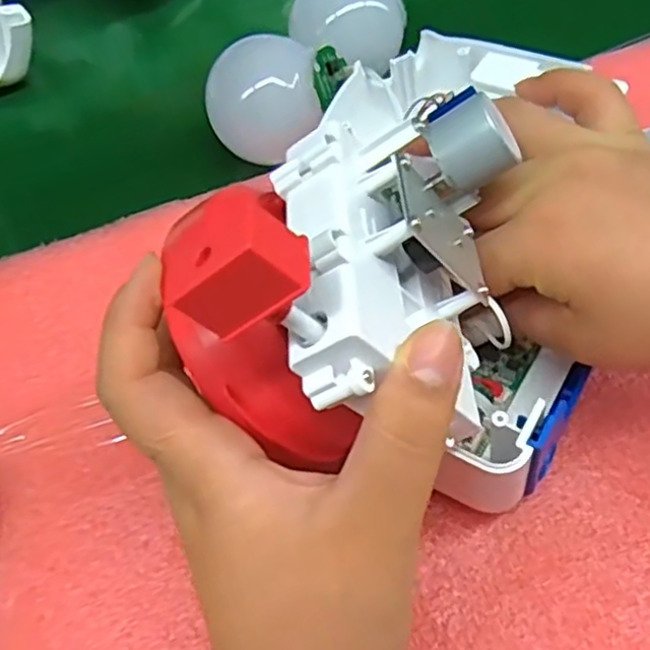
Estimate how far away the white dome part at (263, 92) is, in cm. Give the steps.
Edges: (265, 33), (265, 166)
True span ≈ 6.2 cm
Span in the image = 166 - 33 = 133 px
Focal length ≈ 700 px
Distance = focal length · true span / span in the image = 700 · 6.2 / 133 = 32.6 cm
